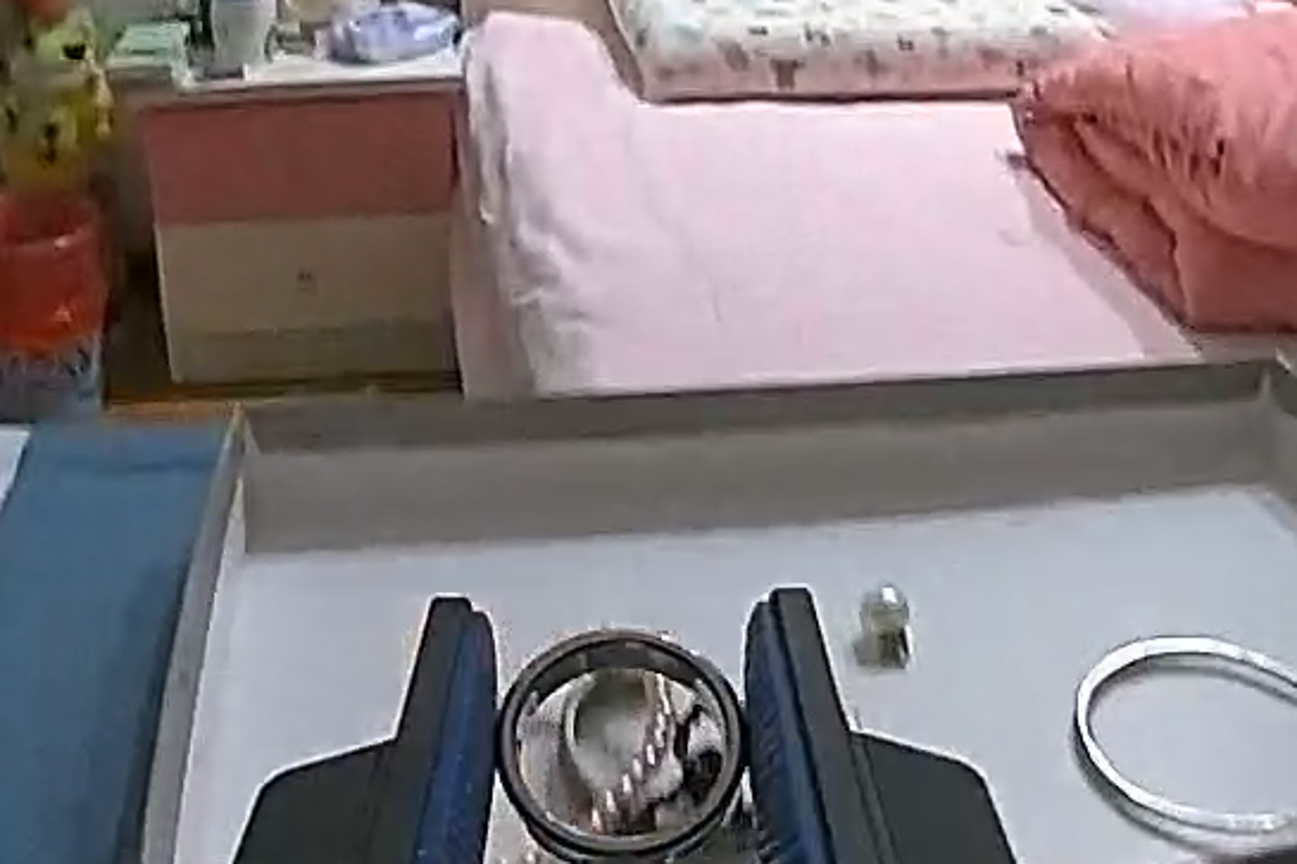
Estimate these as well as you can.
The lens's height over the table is 225 millimetres.
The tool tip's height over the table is 143 millimetres.
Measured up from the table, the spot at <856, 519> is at 0 millimetres.
